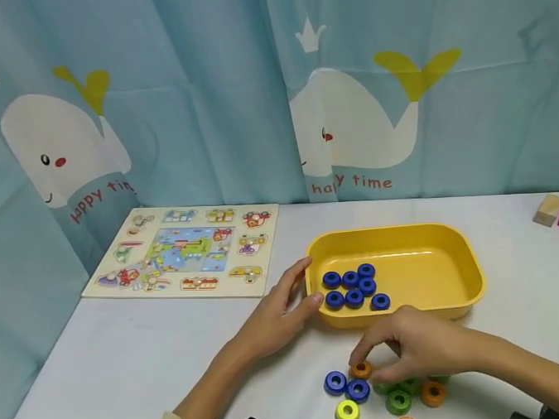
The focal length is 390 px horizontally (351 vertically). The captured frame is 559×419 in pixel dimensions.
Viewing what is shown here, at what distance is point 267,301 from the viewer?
20.70 inches

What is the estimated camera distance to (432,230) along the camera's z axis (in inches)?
22.92

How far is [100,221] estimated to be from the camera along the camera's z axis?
84.8 cm

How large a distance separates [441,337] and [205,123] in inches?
19.59

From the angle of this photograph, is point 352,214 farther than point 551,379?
Yes

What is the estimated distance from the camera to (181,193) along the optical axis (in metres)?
0.790

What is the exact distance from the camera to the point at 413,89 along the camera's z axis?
0.562m

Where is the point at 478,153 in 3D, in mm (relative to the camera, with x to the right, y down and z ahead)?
(347, -109, 655)

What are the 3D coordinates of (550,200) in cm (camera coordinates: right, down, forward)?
(46.8, -1.8, 63.7)

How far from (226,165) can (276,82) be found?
198mm

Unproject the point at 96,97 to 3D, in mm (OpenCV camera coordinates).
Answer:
(-286, -197, 650)

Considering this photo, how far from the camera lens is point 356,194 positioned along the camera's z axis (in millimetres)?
755

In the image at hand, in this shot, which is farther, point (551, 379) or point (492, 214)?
point (492, 214)

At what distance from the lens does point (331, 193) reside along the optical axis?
750mm

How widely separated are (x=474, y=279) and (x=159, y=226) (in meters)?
0.567

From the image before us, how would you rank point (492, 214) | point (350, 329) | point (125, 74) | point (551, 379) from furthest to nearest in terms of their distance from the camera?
point (492, 214), point (125, 74), point (350, 329), point (551, 379)

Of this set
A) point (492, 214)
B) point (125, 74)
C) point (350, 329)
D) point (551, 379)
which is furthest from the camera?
point (492, 214)

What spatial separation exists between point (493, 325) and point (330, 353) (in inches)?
8.83

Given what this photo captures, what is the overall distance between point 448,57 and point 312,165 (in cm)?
28.0

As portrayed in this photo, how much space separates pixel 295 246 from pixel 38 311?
37.6 centimetres

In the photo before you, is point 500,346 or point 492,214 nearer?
point 500,346

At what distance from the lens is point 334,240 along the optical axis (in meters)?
0.615

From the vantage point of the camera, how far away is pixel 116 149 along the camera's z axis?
736 mm
